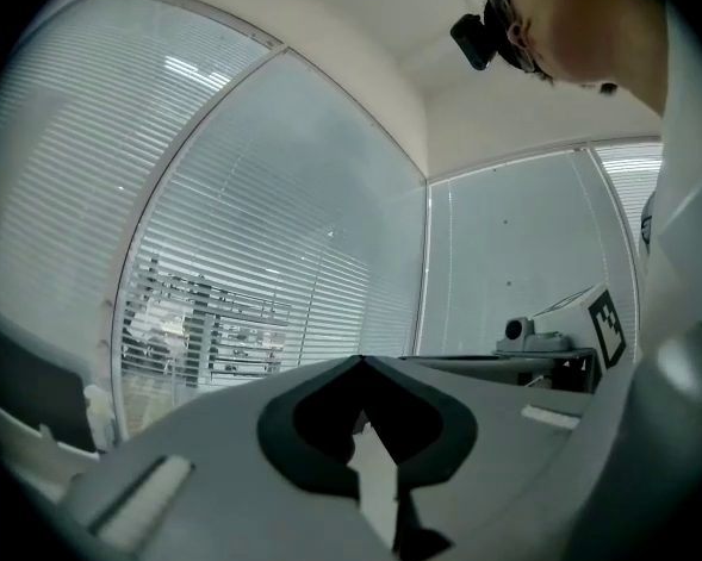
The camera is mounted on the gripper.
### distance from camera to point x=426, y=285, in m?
1.053 m.

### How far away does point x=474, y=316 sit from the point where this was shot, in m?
0.812 m.

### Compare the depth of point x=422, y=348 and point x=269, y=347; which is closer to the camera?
Point x=269, y=347.

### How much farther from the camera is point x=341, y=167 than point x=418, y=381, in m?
0.572 m.

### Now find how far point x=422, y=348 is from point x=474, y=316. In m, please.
0.355 m.

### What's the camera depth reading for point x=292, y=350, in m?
0.520 m.

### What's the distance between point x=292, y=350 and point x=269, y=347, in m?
0.073 m.

